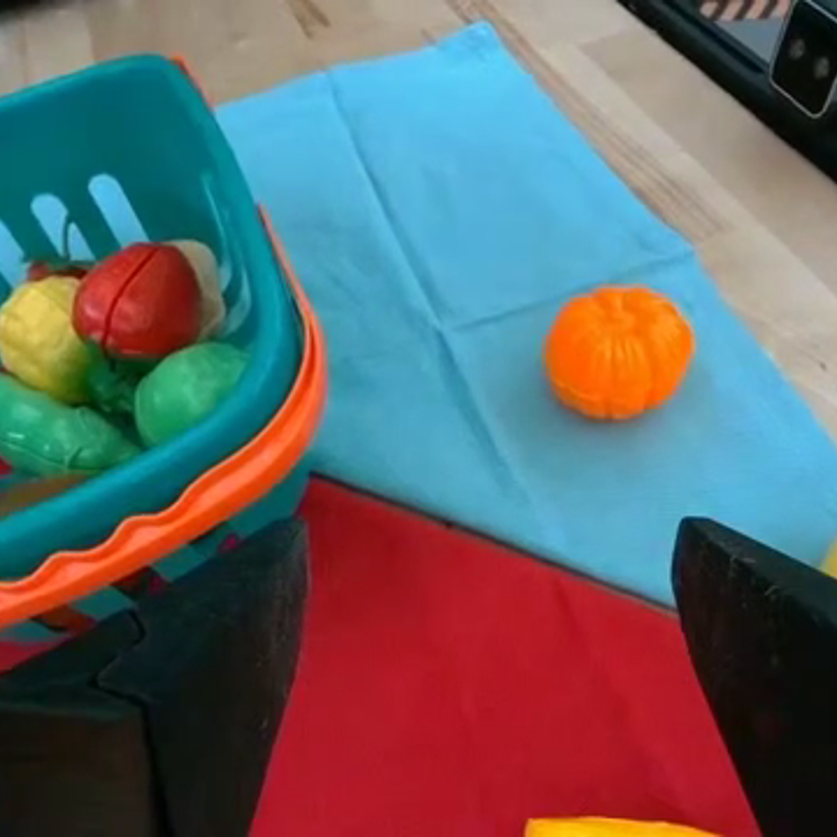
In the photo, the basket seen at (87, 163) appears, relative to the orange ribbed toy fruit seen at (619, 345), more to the left.
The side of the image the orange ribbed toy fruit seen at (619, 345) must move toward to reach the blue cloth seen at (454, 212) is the left.
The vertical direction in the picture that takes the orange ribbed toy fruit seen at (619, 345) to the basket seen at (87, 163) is up.
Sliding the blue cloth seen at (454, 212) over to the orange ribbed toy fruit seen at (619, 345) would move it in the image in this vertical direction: down.
